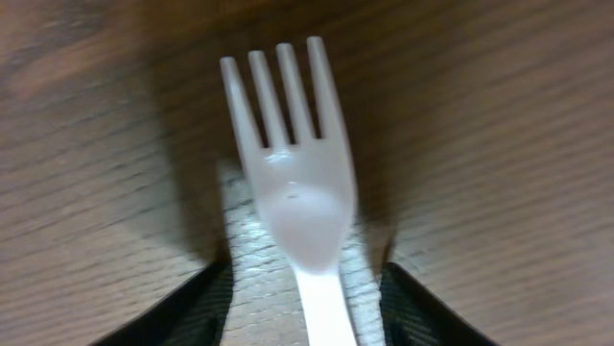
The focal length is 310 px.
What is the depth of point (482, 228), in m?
0.09
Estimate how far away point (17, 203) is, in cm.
8.2
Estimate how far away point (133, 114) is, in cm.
7.2
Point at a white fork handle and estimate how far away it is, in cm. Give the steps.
Location: (327, 317)
Edges: (304, 310), (344, 302)
Apparent size = √((344 − 304)² + (310 − 302)²) = 41 px
Physical size ≈ 1.4 cm
Depth = focal length × physical size ÷ apparent size = 310 × 1.4 ÷ 41 = 10.6 cm
